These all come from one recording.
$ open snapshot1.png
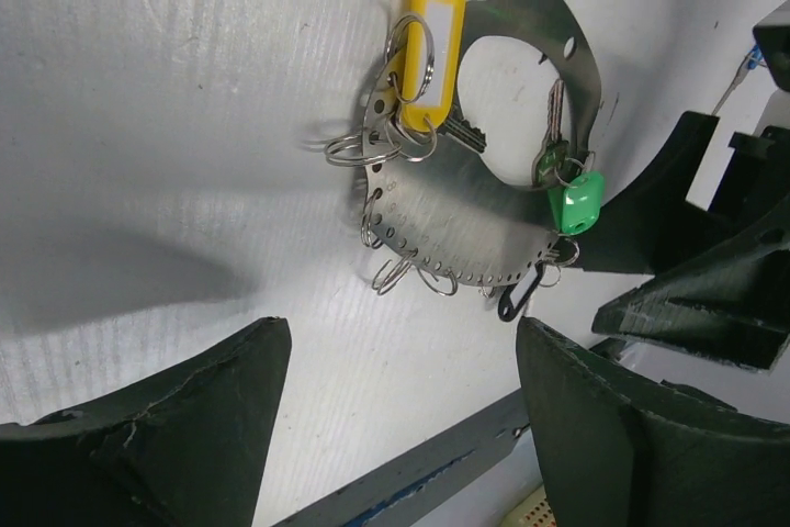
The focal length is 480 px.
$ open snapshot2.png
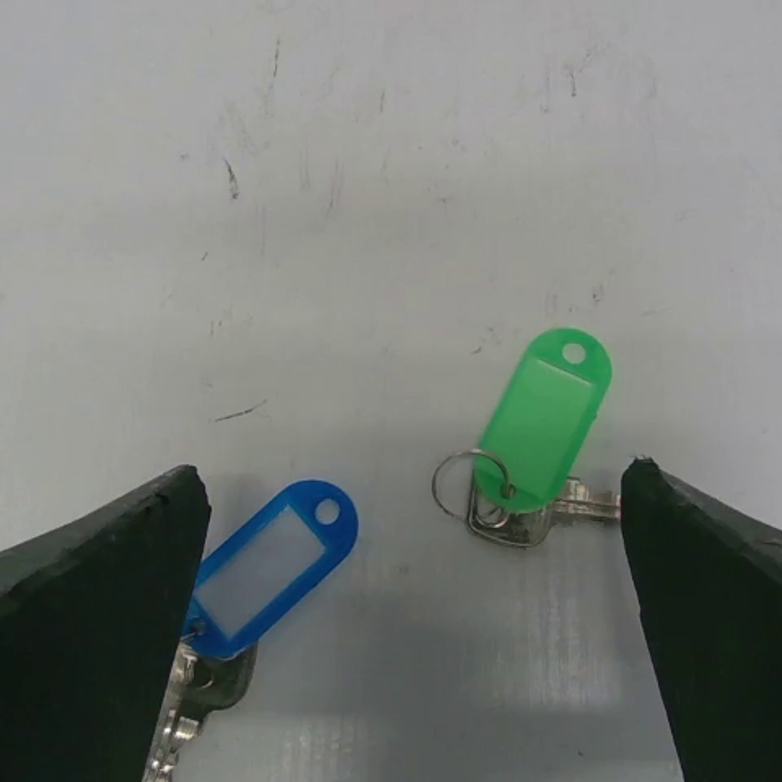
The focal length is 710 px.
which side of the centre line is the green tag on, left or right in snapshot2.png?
right
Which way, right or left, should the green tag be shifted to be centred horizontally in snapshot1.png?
left
